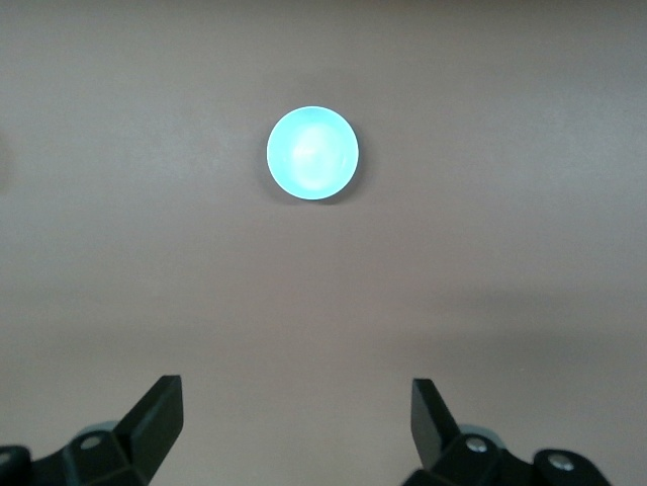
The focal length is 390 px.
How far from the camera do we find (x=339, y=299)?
0.572 m

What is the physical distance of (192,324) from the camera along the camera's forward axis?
58.9cm

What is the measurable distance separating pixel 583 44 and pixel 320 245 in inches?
17.44

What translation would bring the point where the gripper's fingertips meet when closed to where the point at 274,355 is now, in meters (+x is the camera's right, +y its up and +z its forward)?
(-0.067, -0.107, 0.423)

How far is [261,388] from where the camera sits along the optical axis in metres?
0.595

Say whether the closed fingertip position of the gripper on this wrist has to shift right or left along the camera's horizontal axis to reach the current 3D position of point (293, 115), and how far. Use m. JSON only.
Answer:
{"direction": "left", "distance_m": 0.032}

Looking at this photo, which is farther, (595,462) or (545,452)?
(595,462)

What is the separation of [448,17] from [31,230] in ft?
2.211

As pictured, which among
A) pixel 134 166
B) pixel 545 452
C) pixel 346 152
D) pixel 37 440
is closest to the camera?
pixel 545 452

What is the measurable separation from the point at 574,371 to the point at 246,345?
0.484 m

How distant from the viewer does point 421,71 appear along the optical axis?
530 millimetres

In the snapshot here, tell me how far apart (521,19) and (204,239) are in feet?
1.734

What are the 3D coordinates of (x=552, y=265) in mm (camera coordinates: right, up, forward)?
(320, -30, 549)

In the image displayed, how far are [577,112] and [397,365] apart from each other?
0.430m

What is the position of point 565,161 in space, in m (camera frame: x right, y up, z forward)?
(0.329, 0.114, 0.533)

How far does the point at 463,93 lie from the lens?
530 mm

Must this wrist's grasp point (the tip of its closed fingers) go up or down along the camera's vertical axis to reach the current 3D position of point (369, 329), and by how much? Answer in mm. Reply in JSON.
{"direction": "down", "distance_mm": 65}

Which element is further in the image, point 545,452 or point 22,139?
point 22,139

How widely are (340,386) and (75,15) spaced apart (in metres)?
0.654

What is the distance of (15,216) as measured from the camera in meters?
0.584

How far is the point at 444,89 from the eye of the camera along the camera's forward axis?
0.531m

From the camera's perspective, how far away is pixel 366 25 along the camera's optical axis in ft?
1.728

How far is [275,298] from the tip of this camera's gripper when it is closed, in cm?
41.8

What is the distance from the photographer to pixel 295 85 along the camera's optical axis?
541mm

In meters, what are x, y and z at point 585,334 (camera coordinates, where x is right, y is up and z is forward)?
(0.374, -0.129, 0.558)

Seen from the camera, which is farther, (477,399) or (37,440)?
(37,440)

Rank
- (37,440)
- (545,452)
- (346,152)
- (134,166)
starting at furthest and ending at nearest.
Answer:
(37,440) > (134,166) > (346,152) > (545,452)
